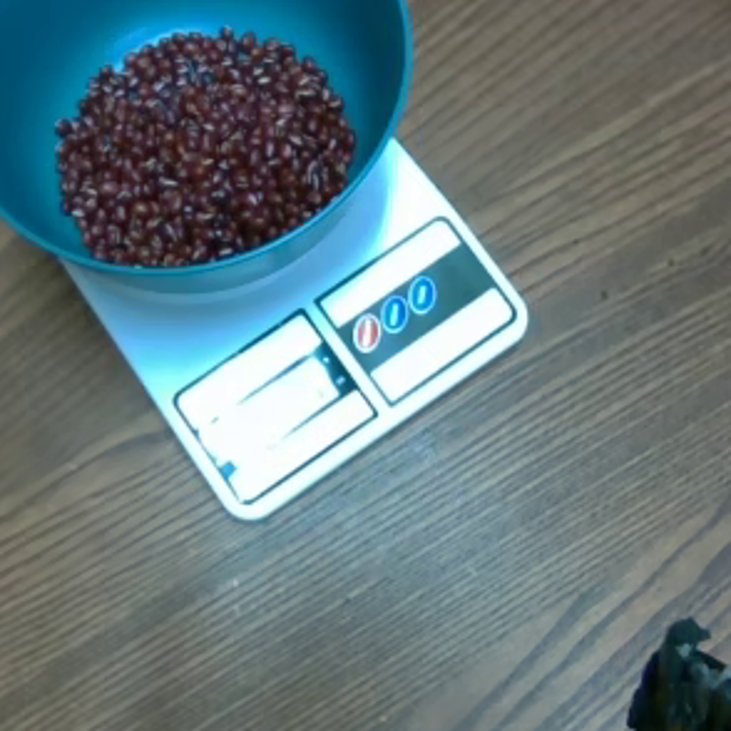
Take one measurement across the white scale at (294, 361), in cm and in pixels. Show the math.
Real size ~ 15.4 cm
Edges: (152, 400), (448, 202)
Size in the image = sqrt((448 - 152)**2 + (400 - 202)**2) = 356 px
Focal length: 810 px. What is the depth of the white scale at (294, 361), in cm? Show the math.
Distance = focal length * real size / size in the image = 810 * 15.4 / 356 = 35.0 cm
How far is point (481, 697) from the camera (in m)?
0.323
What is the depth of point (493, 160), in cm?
37.7
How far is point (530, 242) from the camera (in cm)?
36.5
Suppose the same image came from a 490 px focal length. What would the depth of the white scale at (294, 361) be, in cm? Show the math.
Distance = focal length * real size / size in the image = 490 * 15.4 / 356 = 21.2 cm
